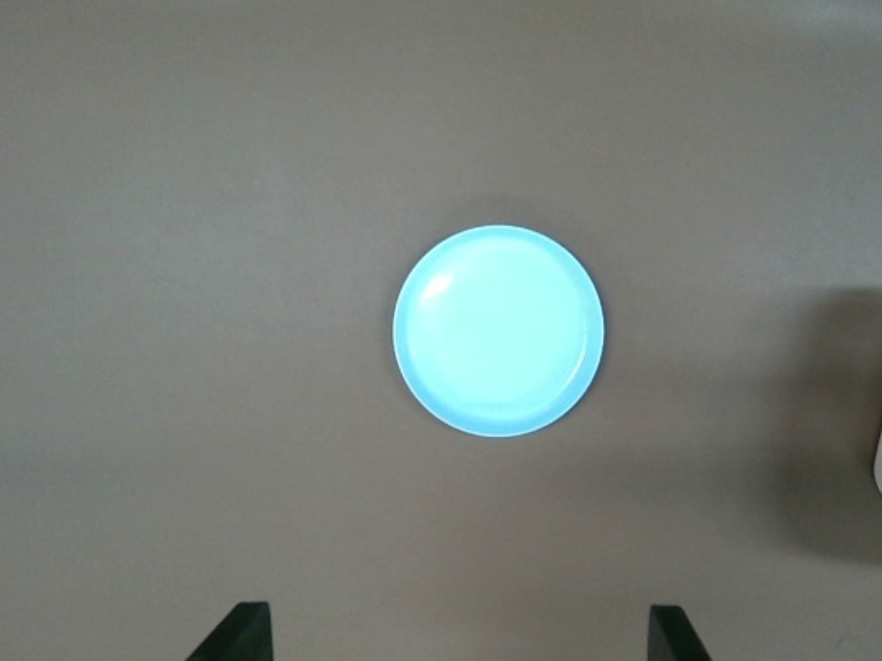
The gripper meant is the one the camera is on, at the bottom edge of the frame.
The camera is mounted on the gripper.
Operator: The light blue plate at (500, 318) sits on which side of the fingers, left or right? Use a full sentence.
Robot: To bring the tool in line with the light blue plate at (500, 318), nudge it right.
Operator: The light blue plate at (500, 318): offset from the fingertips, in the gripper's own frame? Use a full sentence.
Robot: The fingertips will meet the light blue plate at (500, 318) after a gripper-frame move of 1.0 cm right, 9.8 cm up and 42.3 cm forward.
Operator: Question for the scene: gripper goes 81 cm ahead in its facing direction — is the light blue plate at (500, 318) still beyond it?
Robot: no
